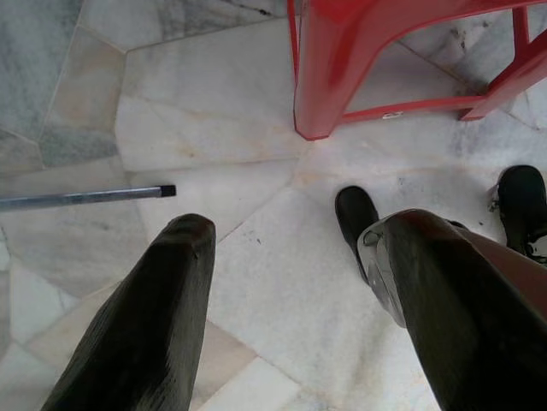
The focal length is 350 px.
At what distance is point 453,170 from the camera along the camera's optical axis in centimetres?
63.3

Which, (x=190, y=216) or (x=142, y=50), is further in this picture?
(x=142, y=50)

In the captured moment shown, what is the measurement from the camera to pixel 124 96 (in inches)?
26.60

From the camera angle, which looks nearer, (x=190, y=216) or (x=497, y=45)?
(x=190, y=216)

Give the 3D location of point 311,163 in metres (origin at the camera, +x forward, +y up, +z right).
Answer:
(0.649, 0.082, 0.063)

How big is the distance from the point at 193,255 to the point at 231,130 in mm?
605

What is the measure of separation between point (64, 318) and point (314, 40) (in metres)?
0.760

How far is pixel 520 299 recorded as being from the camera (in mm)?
62

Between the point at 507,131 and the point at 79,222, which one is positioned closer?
the point at 507,131

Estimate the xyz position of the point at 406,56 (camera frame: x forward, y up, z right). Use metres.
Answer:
(0.619, 0.270, 0.230)

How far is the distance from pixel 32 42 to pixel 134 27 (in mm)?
217

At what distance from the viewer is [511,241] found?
629mm

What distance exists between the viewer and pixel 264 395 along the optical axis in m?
0.702

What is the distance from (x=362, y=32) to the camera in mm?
234

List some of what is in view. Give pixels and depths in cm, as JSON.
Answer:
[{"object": "marble floor", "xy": [213, 112], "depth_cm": 65.7}]

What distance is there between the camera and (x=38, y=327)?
75.3 centimetres

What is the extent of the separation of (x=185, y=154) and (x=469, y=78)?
536 mm

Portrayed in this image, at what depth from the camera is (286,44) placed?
629 mm
